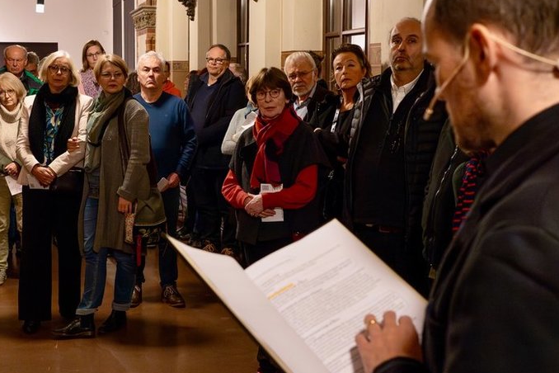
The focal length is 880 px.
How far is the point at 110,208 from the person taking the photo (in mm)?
4745

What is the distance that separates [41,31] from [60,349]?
1874 centimetres

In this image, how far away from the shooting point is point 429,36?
3.56 feet

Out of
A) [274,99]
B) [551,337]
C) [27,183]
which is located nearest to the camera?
[551,337]

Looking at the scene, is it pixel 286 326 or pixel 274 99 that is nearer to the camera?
pixel 286 326

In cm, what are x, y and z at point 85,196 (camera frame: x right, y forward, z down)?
(-108, 484, 6)

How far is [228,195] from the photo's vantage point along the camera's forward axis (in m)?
4.08

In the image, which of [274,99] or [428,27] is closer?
[428,27]

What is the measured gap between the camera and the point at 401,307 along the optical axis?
1.29m

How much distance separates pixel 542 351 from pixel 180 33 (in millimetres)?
12265

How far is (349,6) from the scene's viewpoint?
7.69 metres

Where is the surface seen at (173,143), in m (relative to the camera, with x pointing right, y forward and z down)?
(-0.67, 5.53, -0.27)

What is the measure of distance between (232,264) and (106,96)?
360 cm

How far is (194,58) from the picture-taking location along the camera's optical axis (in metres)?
11.4

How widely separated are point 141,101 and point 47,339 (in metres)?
1.67

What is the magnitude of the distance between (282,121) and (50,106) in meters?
1.65

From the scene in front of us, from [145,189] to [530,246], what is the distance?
157 inches

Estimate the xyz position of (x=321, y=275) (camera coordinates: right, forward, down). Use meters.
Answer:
(0.06, 1.34, 0.13)

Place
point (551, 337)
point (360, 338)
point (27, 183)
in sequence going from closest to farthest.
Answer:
point (551, 337) → point (360, 338) → point (27, 183)

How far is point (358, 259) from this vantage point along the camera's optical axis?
4.45ft

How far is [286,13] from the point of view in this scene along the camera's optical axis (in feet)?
28.0

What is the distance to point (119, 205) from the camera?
4703 millimetres
